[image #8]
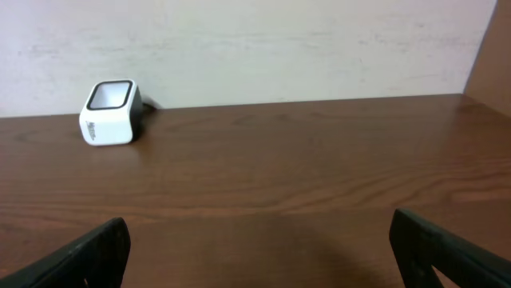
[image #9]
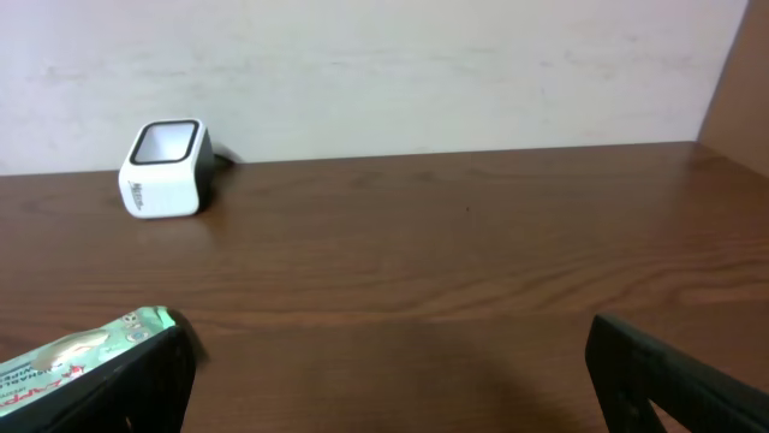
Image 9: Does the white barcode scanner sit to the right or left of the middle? Left
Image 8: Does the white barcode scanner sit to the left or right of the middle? Left
